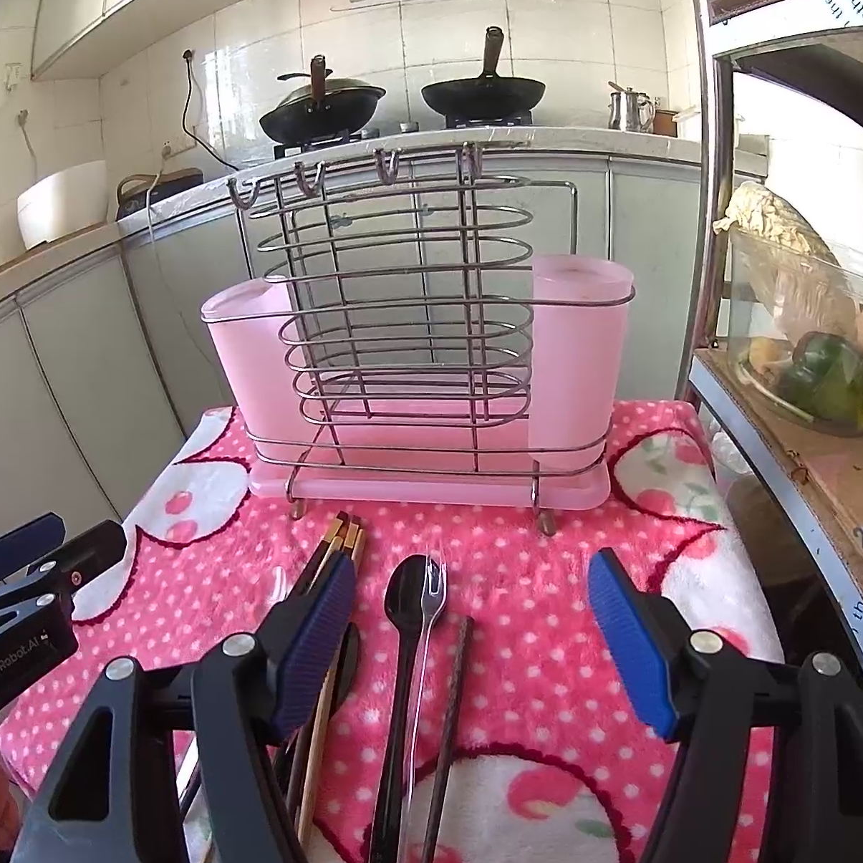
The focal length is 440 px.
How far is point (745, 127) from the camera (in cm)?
62.1
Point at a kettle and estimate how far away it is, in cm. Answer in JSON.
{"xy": [630, 108], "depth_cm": 81.9}
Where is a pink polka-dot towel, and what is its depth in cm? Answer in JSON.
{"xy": [558, 780], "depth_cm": 16.0}
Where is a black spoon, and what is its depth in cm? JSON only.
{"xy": [404, 590], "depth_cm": 25.0}
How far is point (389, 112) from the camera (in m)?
1.06
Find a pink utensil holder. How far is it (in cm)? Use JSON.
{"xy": [579, 341], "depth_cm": 22.5}
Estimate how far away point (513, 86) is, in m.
0.76
